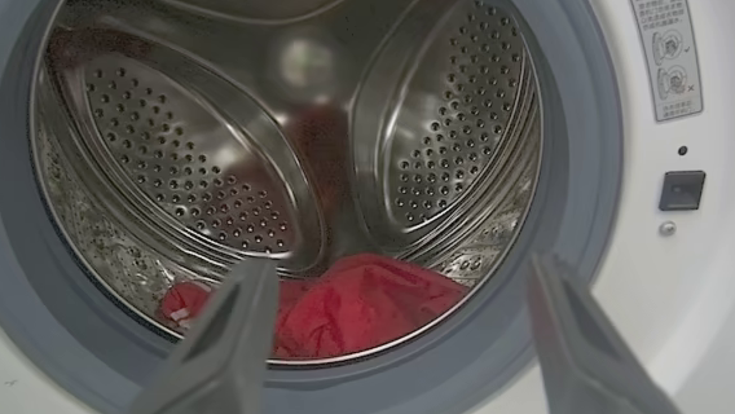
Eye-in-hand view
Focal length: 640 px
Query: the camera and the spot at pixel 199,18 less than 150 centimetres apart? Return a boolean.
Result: true
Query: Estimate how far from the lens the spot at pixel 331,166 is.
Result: about 80.3 centimetres
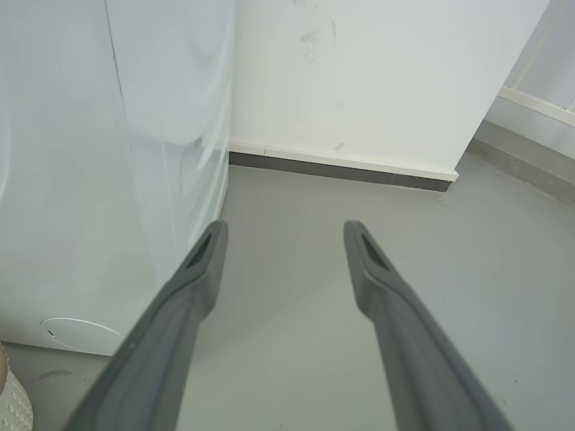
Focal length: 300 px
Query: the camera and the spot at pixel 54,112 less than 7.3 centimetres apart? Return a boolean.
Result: false
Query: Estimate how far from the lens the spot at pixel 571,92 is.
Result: about 110.2 centimetres
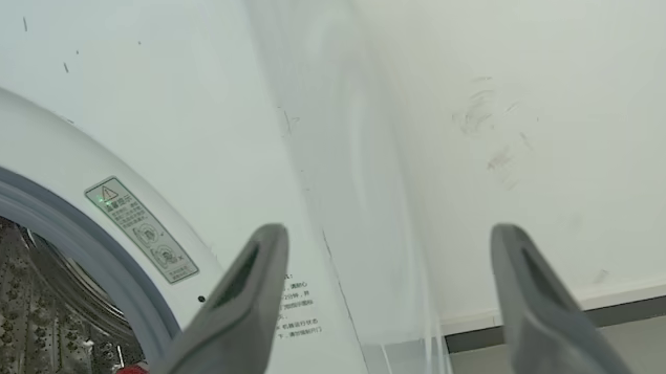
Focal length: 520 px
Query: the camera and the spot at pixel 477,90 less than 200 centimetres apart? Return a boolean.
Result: true
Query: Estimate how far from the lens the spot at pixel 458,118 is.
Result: about 90.6 centimetres
